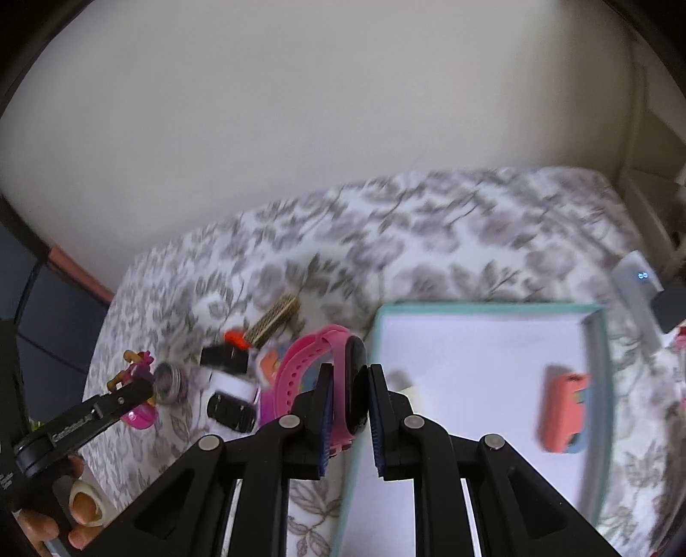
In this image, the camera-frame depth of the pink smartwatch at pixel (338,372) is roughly 10.6 cm.
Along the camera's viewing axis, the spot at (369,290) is 29.8 cm out.
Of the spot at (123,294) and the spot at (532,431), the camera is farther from the spot at (123,294).
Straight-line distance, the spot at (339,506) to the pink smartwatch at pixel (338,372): 18.7 cm.
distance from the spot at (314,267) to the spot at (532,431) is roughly 31.2 cm
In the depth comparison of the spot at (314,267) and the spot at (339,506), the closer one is the spot at (339,506).
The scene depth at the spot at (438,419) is 20.7 cm.
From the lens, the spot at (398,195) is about 35.9 cm away.
